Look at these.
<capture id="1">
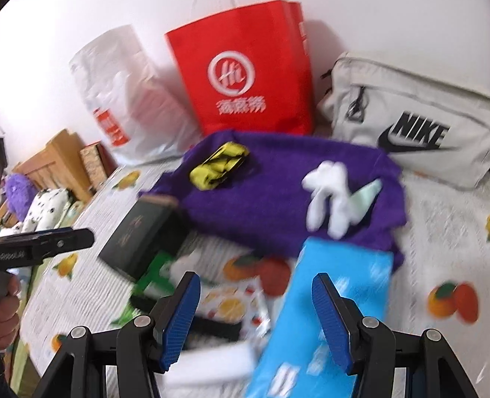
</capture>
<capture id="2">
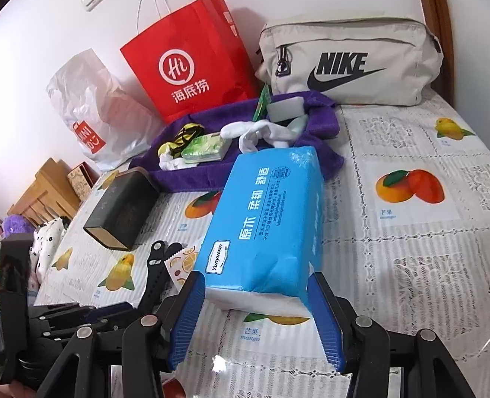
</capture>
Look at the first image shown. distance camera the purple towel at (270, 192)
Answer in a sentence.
The picture puts the purple towel at (270, 192) at a depth of 34.4 cm.
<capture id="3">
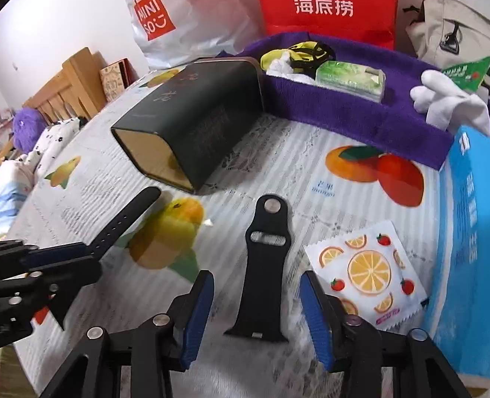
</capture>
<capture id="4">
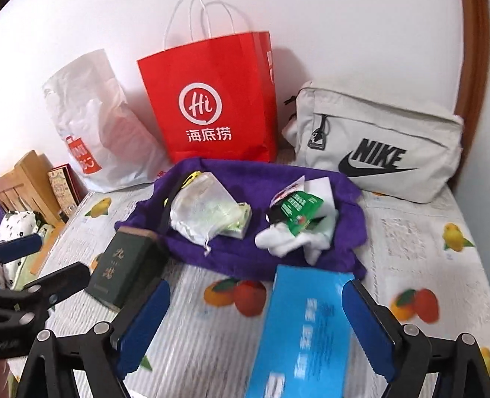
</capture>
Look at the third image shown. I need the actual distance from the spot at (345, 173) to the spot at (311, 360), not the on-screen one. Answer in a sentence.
As the crow flies, the spot at (345, 173) to the spot at (311, 360) is 13.0 cm.
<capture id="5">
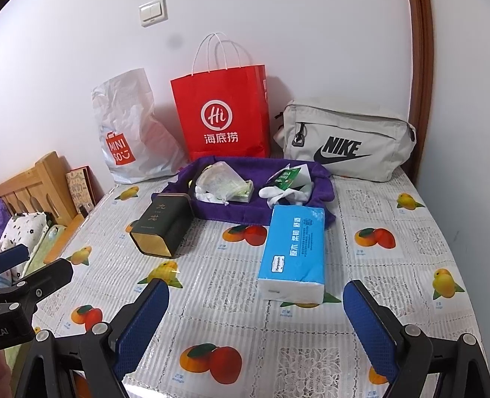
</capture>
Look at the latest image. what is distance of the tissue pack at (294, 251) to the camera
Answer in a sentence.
The distance between the lens and the tissue pack at (294, 251) is 30.0 cm.
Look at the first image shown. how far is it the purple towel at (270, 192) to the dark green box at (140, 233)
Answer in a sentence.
The real-world distance between the purple towel at (270, 192) and the dark green box at (140, 233) is approximately 19.5 cm.
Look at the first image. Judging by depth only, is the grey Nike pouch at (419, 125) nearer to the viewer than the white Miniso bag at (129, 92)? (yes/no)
yes
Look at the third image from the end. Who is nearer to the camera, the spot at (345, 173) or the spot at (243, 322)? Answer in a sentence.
In the depth comparison of the spot at (345, 173) and the spot at (243, 322), the closer one is the spot at (243, 322).
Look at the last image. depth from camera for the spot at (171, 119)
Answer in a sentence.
Looking through the camera, the spot at (171, 119) is about 71.1 cm away.
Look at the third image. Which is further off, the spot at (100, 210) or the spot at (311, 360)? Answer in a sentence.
Of the spot at (100, 210) and the spot at (311, 360), the more distant from the viewpoint is the spot at (100, 210).
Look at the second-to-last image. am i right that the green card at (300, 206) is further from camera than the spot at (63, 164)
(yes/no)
no
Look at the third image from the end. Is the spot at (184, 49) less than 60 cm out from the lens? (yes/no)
yes
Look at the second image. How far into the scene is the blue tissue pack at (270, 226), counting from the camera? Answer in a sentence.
In camera coordinates, the blue tissue pack at (270, 226) has a depth of 16.6 cm.
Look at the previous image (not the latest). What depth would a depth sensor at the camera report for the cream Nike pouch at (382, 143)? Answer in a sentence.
Seen from the camera, the cream Nike pouch at (382, 143) lies at a depth of 32.4 cm.
